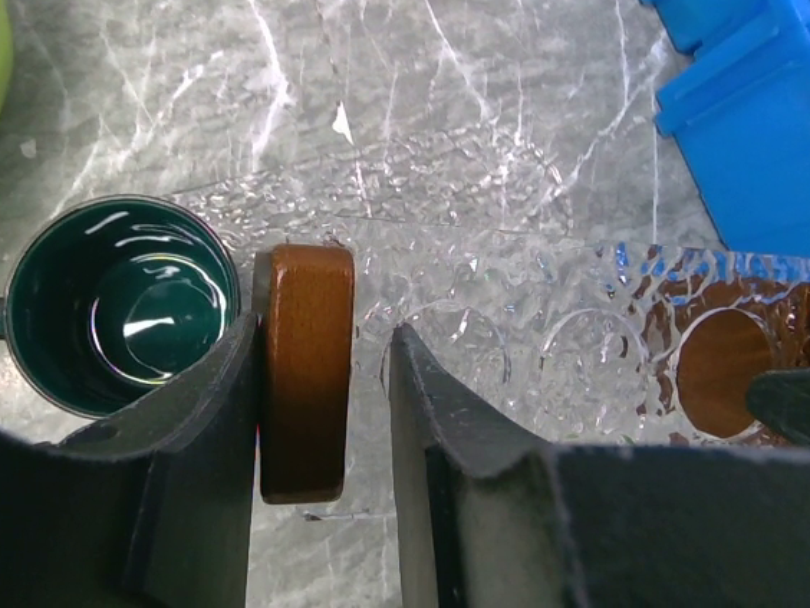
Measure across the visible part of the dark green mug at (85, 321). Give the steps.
True size ≈ 8.8 cm
Edge pixels: (20, 373), (207, 227)
Size in the image = √((207 - 20)² + (373 - 227)²) = 237 px
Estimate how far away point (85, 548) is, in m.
0.054
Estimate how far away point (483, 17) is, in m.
0.372
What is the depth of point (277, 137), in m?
0.334
